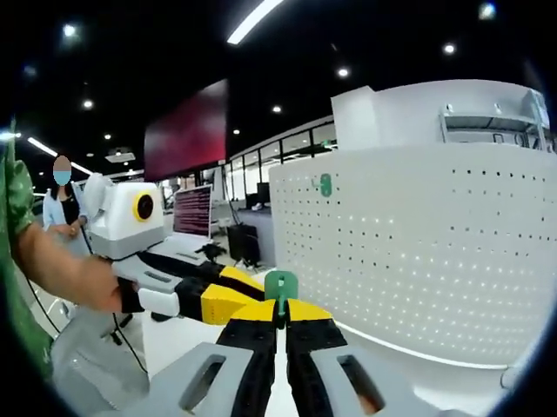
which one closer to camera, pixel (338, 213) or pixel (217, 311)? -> pixel (217, 311)
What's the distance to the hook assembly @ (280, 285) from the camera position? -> 0.127m
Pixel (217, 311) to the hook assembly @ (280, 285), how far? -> 0.050m
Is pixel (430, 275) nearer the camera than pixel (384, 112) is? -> yes
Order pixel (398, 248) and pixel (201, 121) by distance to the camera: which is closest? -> pixel (398, 248)
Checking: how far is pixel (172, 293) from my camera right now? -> 0.105m
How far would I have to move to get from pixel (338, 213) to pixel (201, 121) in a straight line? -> 0.614m
